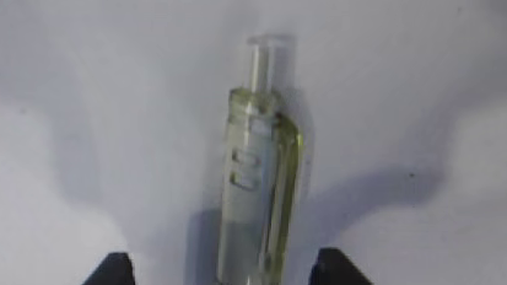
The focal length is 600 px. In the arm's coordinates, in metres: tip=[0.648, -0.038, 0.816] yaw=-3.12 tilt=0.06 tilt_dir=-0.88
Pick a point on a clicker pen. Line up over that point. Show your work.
Clicker pen: pixel (249, 277)
Going straight down, the gripper lands at: (219, 245)
Error right in the picture ≈ 0.006 m
Error up in the picture ≈ -0.006 m
Picture right, in the arm's axes = (cos(yaw), sin(yaw)) = (cos(-3.12), sin(-3.12)) = (-1.000, -0.022)
Picture up, in the arm's axes = (-sin(yaw), cos(yaw)) = (0.022, -1.000)
Move = error right * picture right + error up * picture up = 0.006 * (-1.000, -0.022) + (-0.006) * (0.022, -1.000) = (-0.006, 0.006) m
New position = tip + move = (0.648, -0.038) + (-0.006, 0.006) = (0.642, -0.032) m
Length of the move = sqrt((-0.006)^2 + 0.006^2) = 0.008 m
Lined up before moving (within 0.02 m)? 0.008 < 0.02, so yes
